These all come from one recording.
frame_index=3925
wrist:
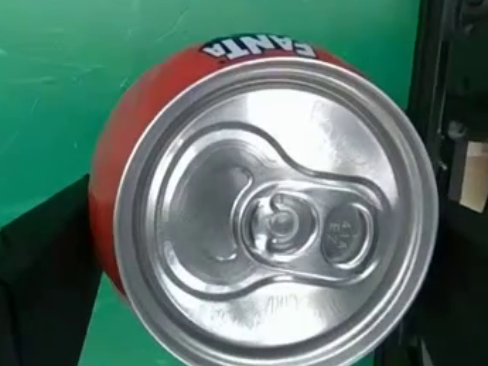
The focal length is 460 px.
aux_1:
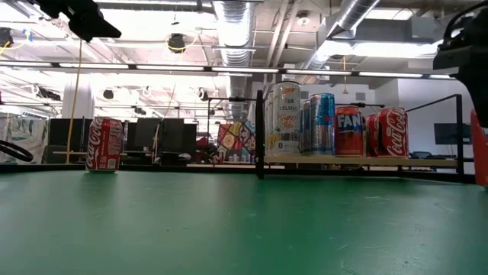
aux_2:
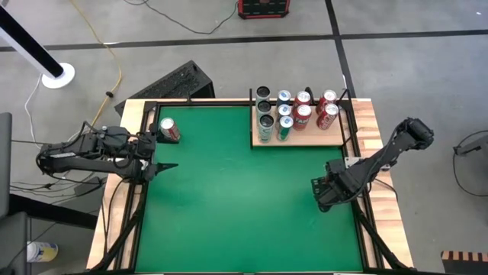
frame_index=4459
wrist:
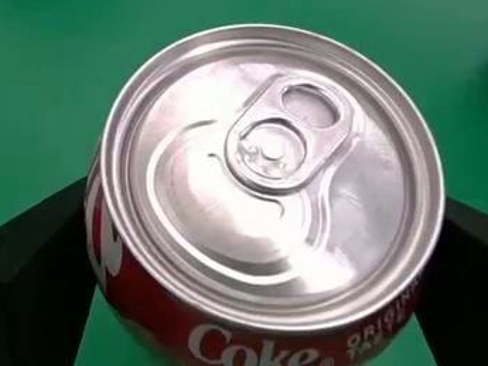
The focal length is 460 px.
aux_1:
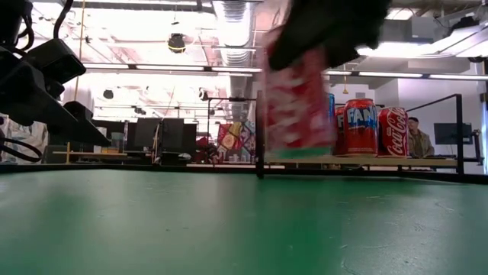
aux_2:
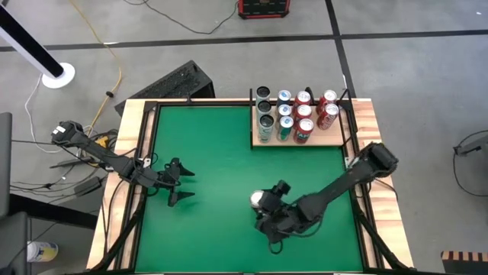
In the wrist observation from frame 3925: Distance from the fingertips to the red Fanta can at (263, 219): 3.3cm.
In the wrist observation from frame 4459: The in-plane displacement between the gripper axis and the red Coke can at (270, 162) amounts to 0.1cm to the right and 2.1cm up.
